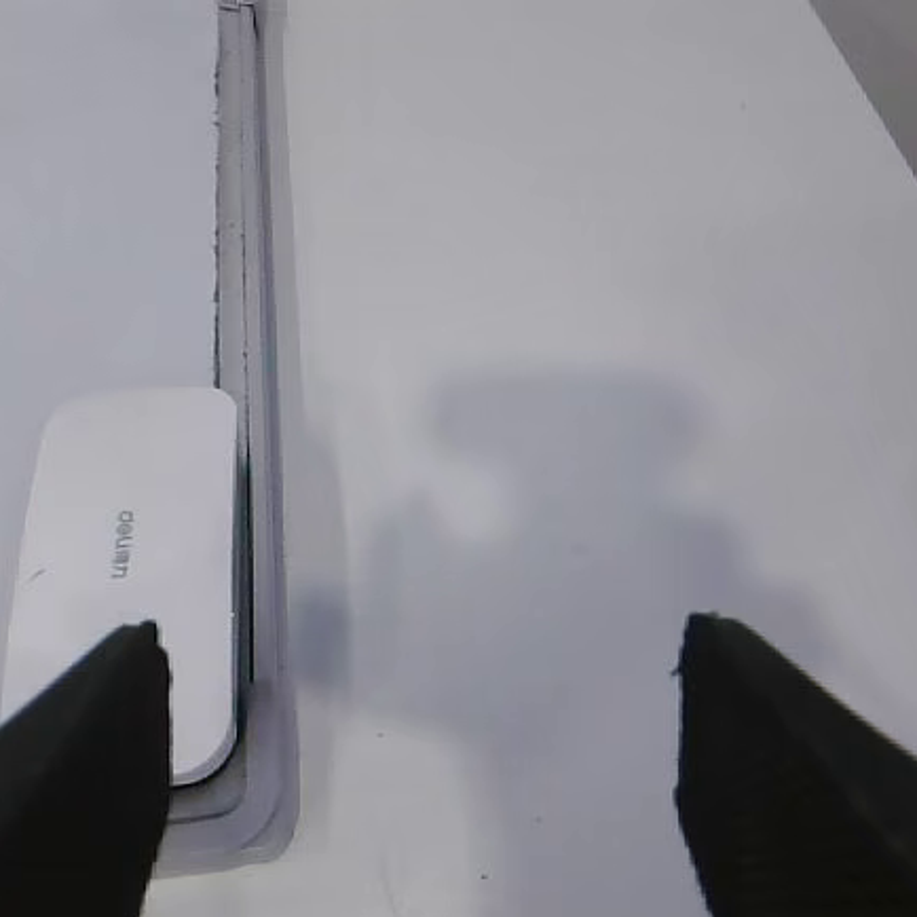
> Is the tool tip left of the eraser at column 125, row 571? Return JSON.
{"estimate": false}
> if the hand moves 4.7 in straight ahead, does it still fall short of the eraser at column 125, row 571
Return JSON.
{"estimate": true}
